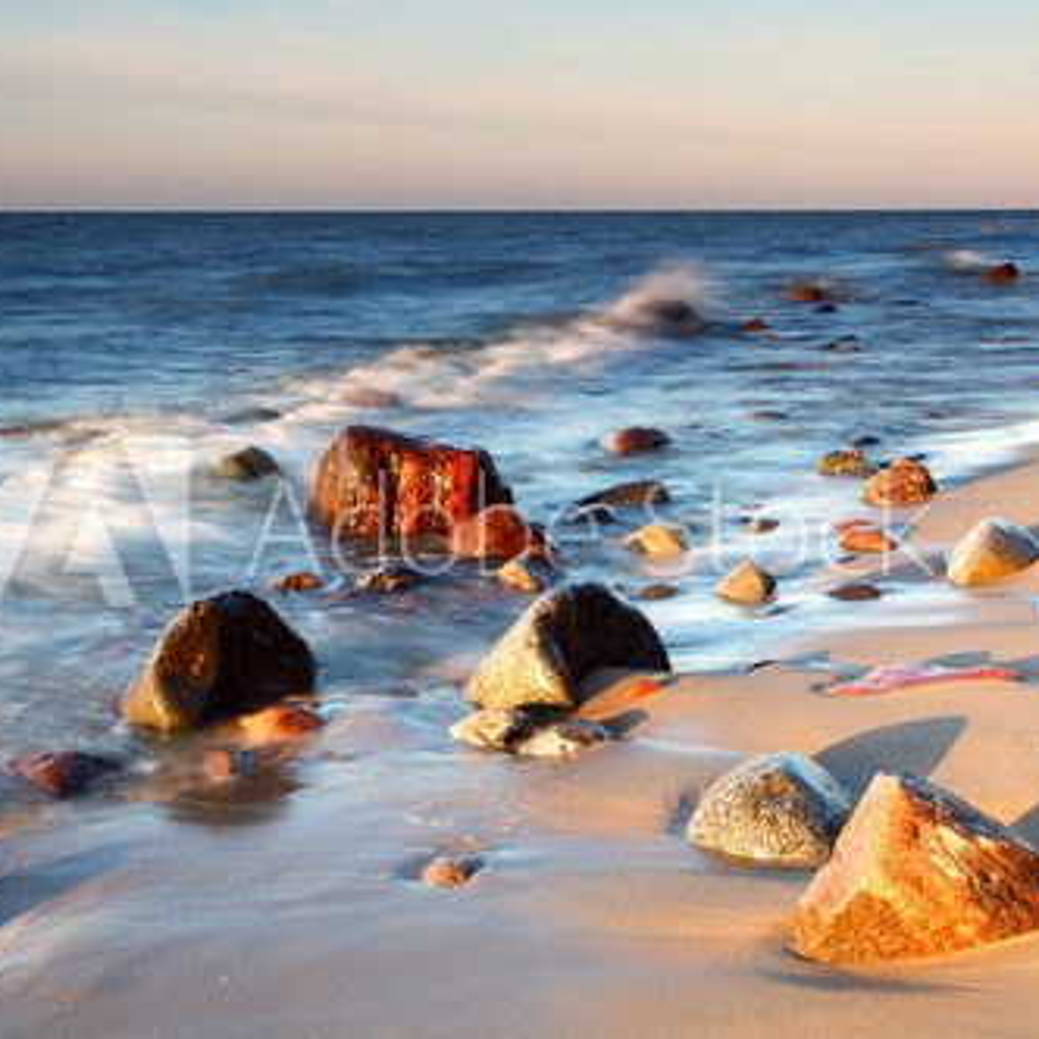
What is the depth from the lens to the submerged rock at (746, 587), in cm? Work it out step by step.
Edges: (716, 586), (777, 586)
Physical span across the line of sight ≈ 26.8 cm
Span in the image = 777 - 716 = 61 px
Focal length ≈ 1430 px
Depth = focal length * physical span / span in the image = 1430 * 26.8 / 61 = 628.3 cm
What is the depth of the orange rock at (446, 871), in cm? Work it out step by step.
Edges: (419, 870), (480, 870)
Physical span across the line of sight ≈ 14.5 cm
Span in the image = 480 - 419 = 61 px
Depth = focal length * physical span / span in the image = 1430 * 14.5 / 61 = 339.9 cm
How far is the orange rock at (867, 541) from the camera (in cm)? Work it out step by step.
Edges: (836, 541), (895, 541)
Physical span across the line of sight ≈ 29.7 cm
Span in the image = 895 - 836 = 59 px
Depth = focal length * physical span / span in the image = 1430 * 29.7 / 59 = 719.8 cm
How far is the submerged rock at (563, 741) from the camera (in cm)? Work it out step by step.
Edges: (516, 754), (605, 727)
Physical span across the line of sight ≈ 28.5 cm
Span in the image = sqrt((605 - 516)^2 + (754 - 727)^2) = 93 px
Depth = focal length * physical span / span in the image = 1430 * 28.5 / 93 = 438.2 cm
